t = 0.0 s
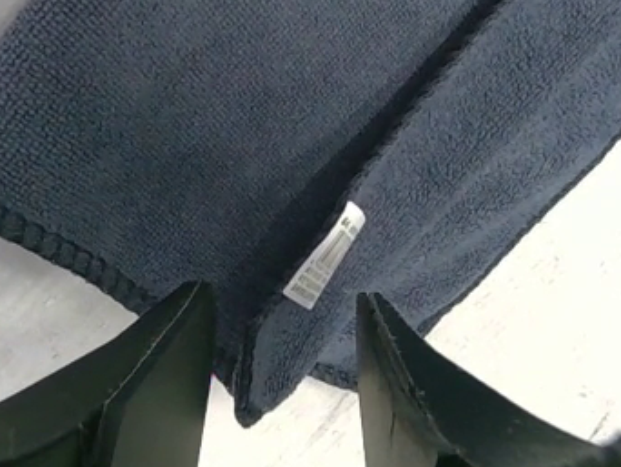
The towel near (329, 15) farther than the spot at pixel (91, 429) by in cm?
7.3 cm

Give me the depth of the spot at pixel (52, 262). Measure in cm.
14.8 cm

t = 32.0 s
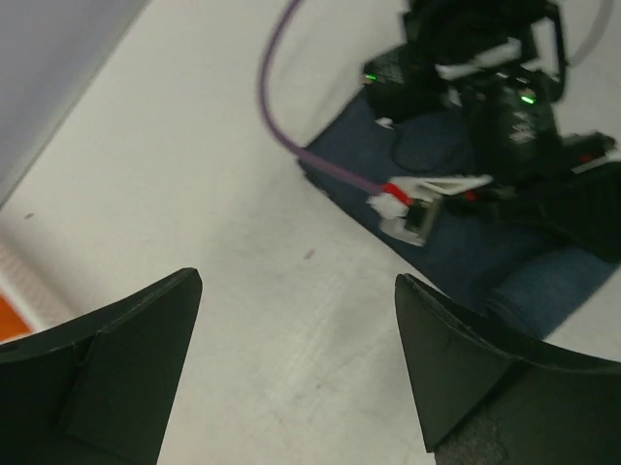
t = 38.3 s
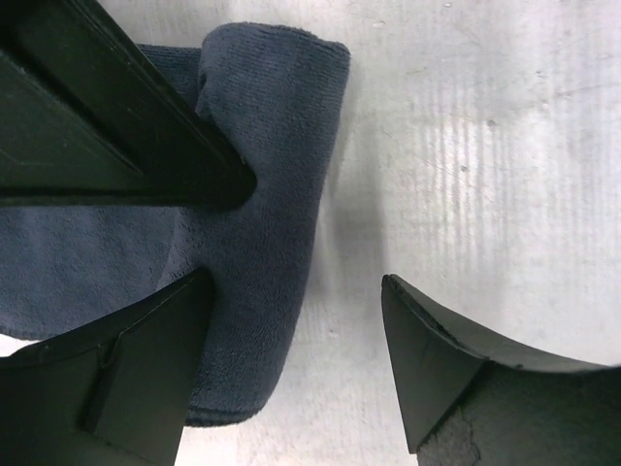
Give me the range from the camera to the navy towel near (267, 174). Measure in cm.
13.2 cm

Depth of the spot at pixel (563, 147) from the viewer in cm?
15.5 cm

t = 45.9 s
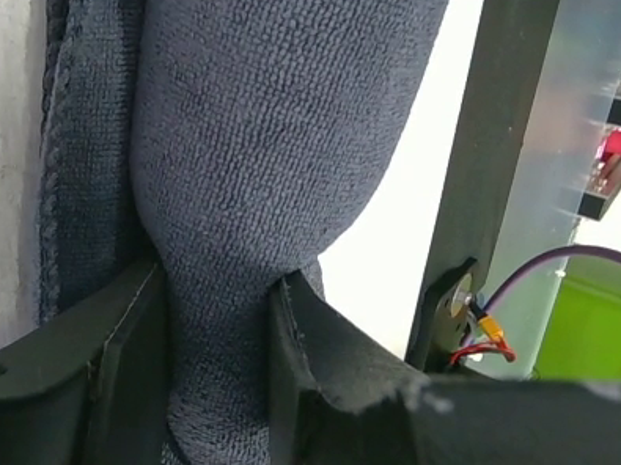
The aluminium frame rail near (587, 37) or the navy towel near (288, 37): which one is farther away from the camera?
the aluminium frame rail

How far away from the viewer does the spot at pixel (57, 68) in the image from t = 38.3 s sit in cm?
9.7 cm

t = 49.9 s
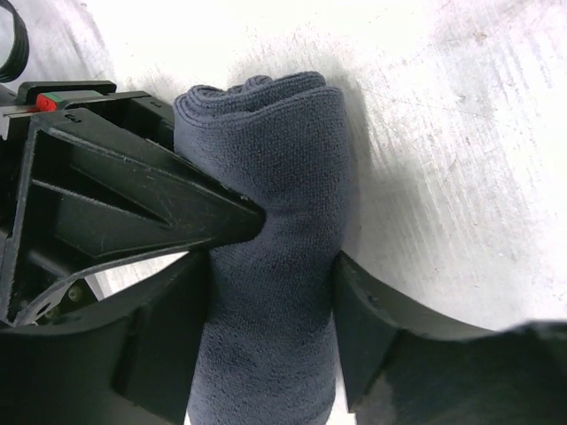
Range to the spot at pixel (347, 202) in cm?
13.8 cm

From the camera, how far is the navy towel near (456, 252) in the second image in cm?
33.5 cm

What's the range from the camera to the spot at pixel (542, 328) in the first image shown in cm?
24.4 cm

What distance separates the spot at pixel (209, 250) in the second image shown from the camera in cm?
38.7 cm

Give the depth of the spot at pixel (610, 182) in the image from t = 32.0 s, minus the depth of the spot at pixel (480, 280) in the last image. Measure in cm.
10.8 cm

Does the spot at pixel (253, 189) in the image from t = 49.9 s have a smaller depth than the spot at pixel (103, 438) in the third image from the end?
nope

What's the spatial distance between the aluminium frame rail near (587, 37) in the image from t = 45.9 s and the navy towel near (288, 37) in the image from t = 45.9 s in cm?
48.0 cm

